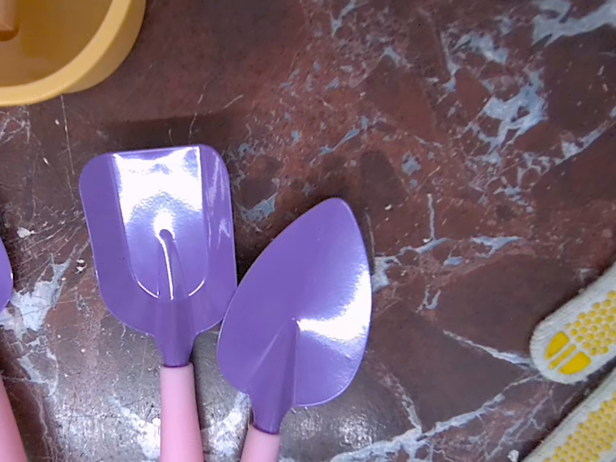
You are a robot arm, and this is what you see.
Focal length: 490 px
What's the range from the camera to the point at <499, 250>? 26.1 cm, roughly.
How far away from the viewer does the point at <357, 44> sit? It's 24.2 cm away.
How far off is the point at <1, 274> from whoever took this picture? 22.5 cm or so.
